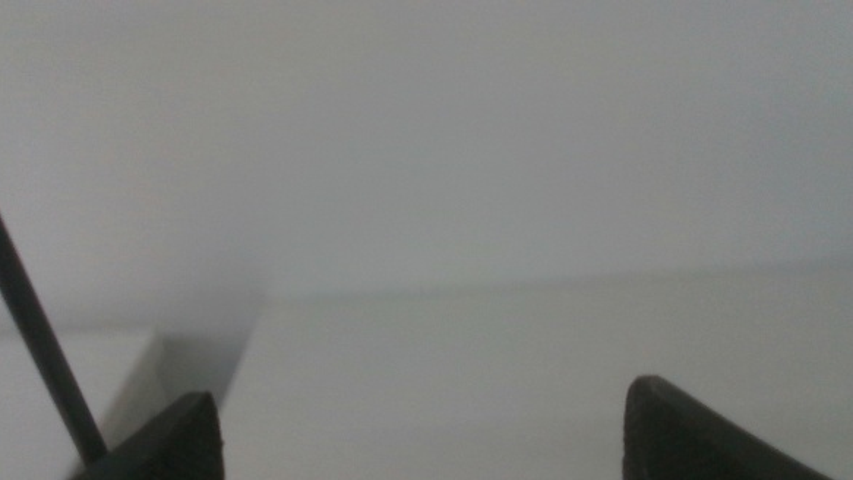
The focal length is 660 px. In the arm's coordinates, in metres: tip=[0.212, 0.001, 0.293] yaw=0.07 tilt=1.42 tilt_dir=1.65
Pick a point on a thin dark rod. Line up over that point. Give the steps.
Thin dark rod: pixel (13, 293)
Where the gripper would land: below the picture
Gap right in the picture ≈ -0.264 m
Gap up in the picture ≈ 0.274 m
Picture right, in the arm's axes = (cos(yaw), sin(yaw)) = (cos(0.07), sin(0.07)) = (0.998, 0.070)
Picture up, in the arm's axes = (-sin(yaw), cos(yaw)) = (-0.070, 0.998)
Move = gap right × picture right + gap up × picture up = -0.264 × (0.998, 0.070) + 0.274 × (-0.070, 0.998) = (-0.283, 0.255) m
Goal = tip + move = (0.212, 0.001) + (-0.283, 0.255) = (-0.071, 0.256) m
Length of the move = √((-0.283)² + 0.255²) = 0.381 m
Lined up before the move (within 0.02 m)? 0.381 ≥ 0.02, so no
